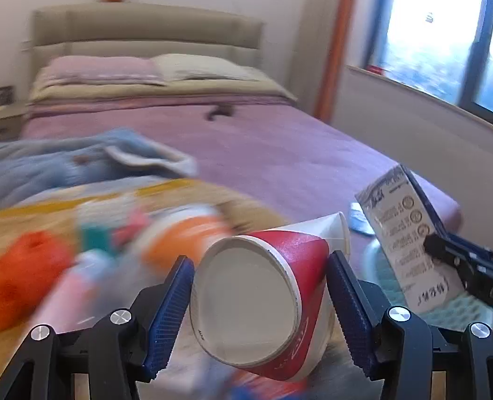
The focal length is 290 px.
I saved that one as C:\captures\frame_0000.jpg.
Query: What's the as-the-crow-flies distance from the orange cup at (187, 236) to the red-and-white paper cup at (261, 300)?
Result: Just about 0.16 m.
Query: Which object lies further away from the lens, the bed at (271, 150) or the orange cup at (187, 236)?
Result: That would be the bed.
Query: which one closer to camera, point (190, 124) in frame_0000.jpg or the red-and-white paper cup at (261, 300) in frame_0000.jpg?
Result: Should be the red-and-white paper cup at (261, 300) in frame_0000.jpg.
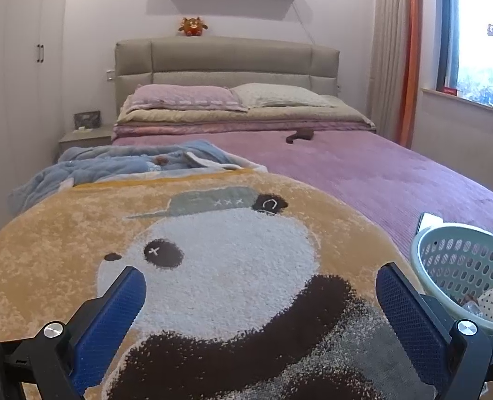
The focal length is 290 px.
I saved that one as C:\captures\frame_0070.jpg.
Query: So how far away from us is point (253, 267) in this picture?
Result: Estimated at 0.31 m.
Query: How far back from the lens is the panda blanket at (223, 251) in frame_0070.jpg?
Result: I'd say 0.33 m.
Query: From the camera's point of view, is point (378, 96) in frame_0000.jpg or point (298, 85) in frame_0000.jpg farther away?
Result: Point (298, 85) in frame_0000.jpg lies farther out.
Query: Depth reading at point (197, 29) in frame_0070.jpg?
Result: It's about 1.95 m away.
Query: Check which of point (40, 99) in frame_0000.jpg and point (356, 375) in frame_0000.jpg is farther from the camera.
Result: Point (40, 99) in frame_0000.jpg lies farther out.
